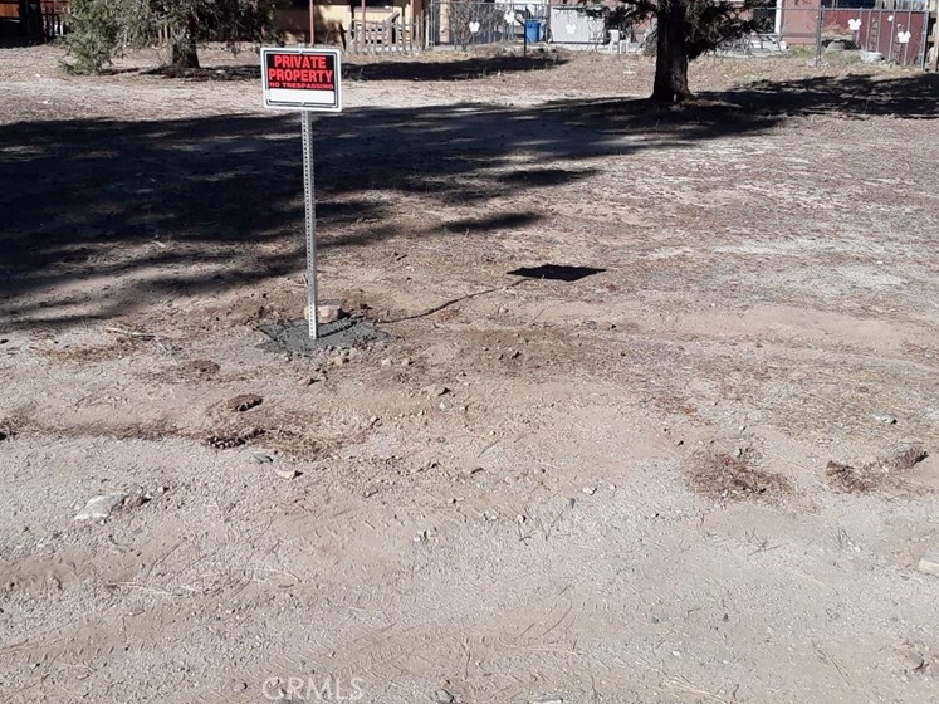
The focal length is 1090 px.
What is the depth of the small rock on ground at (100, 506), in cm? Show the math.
Edge pixels: (75, 514), (124, 502)
Real span ~ 21.7 cm
Span in the image = sqrt((124 - 75)**2 + (514 - 502)**2) = 50 px
Distance from the camera = focal length * real span / span in the image = 1090 * 21.7 / 50 = 473.1 cm
